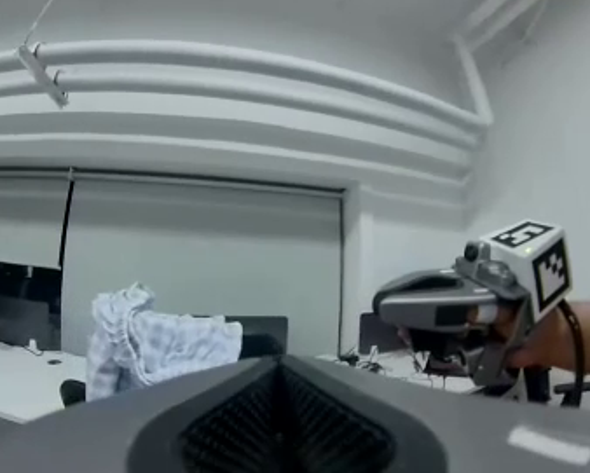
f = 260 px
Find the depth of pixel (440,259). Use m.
About 1.80 m.
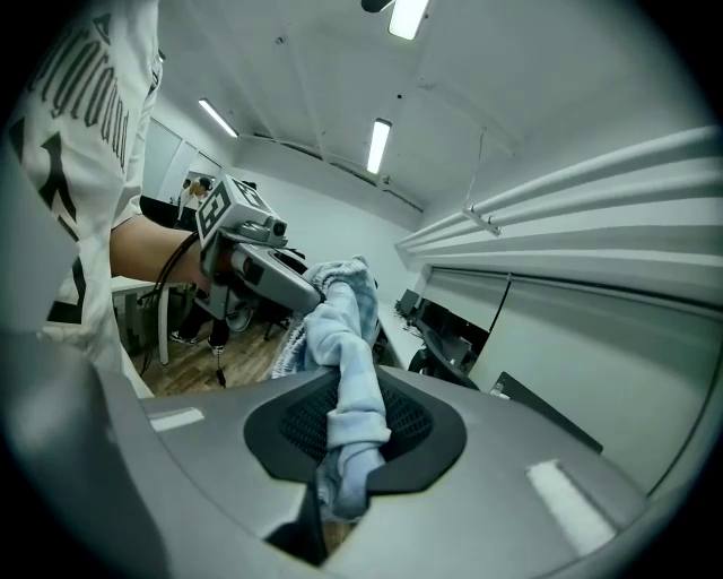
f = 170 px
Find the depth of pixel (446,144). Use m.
About 1.89 m.
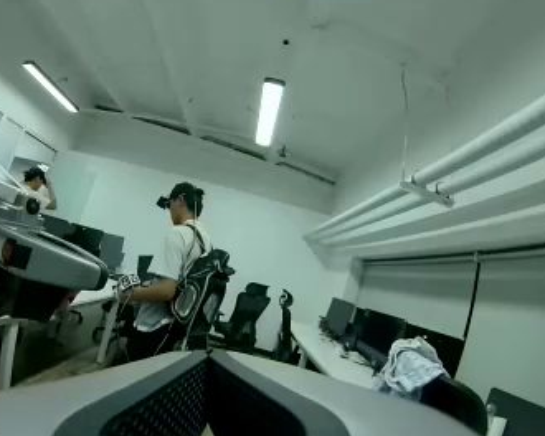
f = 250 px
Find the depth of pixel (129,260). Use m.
About 3.71 m.
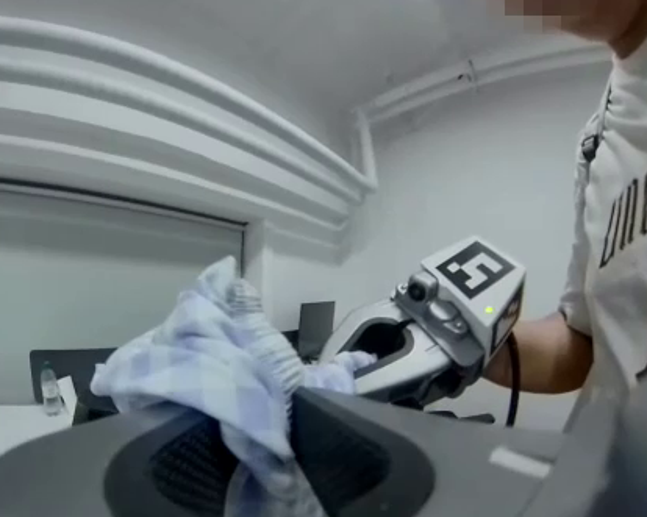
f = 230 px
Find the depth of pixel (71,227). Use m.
About 0.77 m.
